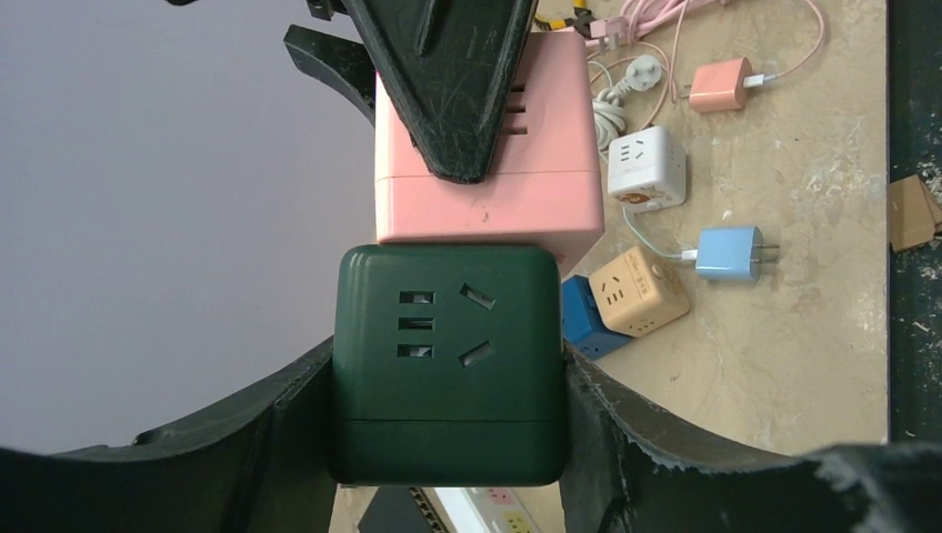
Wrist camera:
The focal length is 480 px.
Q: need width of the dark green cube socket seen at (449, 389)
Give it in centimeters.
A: 5.4 cm
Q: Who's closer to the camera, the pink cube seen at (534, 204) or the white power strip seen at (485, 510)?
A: The pink cube
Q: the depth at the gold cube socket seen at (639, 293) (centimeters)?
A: 38.8 cm
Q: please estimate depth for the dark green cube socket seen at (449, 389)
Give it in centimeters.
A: 10.8 cm
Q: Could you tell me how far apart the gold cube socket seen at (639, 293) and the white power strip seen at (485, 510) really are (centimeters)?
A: 23.7 cm
